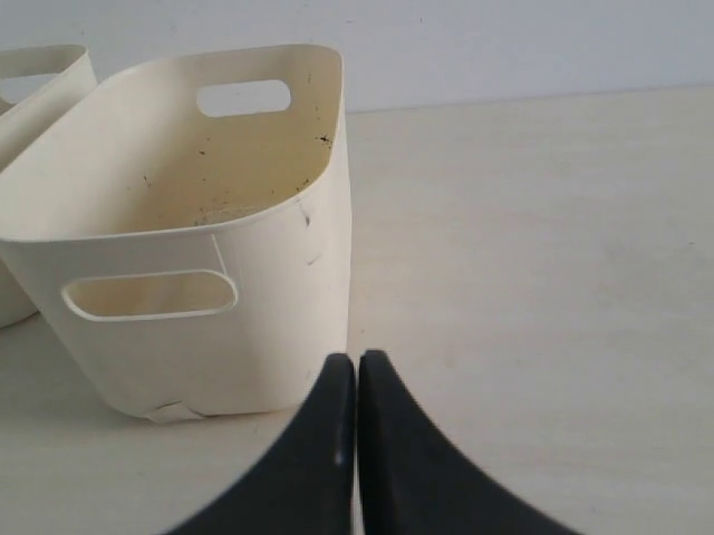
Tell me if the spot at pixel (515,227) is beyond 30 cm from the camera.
Yes.

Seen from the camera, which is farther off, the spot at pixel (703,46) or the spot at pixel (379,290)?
It's the spot at pixel (703,46).

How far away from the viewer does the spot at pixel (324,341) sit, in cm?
About 30.6 cm.

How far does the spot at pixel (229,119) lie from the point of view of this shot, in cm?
The spot at pixel (229,119) sits about 47.7 cm away.

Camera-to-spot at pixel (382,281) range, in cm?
Roughly 40.6 cm.

